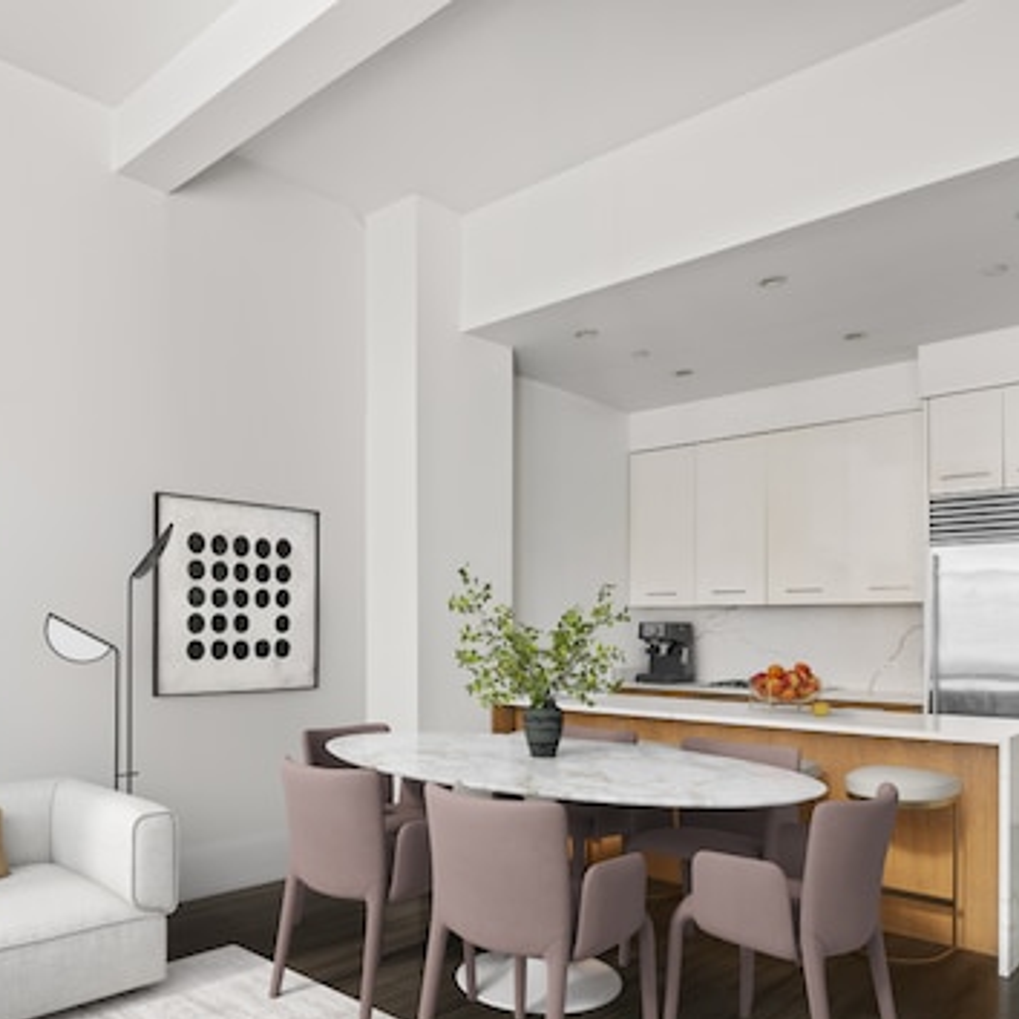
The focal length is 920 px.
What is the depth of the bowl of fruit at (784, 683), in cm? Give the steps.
Edge pixels: (748, 683), (821, 683)
Actual span ≈ 31.4 cm
Apparent span = 821 - 748 = 73 px
Depth = focal length * actual span / apparent span = 920 * 31.4 / 73 = 395.7 cm
